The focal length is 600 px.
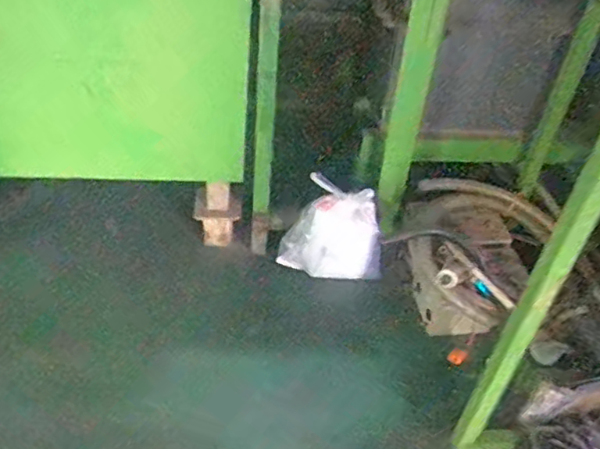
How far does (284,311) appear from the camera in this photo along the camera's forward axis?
80.08 inches

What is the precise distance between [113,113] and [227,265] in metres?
0.626

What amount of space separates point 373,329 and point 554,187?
3.067ft

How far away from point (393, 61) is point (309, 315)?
2.788 feet

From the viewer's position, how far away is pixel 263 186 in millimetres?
1946

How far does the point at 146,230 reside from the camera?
202.4cm

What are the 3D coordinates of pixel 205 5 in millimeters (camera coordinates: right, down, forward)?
(-233, -536, 1502)

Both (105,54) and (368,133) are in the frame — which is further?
(368,133)

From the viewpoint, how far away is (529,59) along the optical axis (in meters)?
1.585

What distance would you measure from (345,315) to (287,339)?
8.35 inches

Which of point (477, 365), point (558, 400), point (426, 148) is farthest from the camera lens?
point (426, 148)

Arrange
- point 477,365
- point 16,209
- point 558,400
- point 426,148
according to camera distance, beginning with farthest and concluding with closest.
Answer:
point 426,148 > point 16,209 > point 477,365 > point 558,400

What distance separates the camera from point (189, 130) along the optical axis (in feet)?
5.927

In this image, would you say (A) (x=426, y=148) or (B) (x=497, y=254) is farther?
(A) (x=426, y=148)

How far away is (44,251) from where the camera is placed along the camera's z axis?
197.6 centimetres

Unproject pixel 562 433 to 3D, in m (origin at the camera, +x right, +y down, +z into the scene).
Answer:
(0.679, 0.542, 1.552)

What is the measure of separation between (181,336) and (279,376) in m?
0.372

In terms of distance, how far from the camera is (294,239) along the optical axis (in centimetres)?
193.6

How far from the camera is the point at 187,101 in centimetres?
174.1

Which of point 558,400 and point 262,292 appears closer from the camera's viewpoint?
point 558,400

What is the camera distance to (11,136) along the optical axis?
183.9cm

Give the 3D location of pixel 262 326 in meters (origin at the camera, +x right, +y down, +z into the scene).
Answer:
(-0.130, 0.346, 2.026)

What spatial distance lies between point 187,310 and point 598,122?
4.705 ft
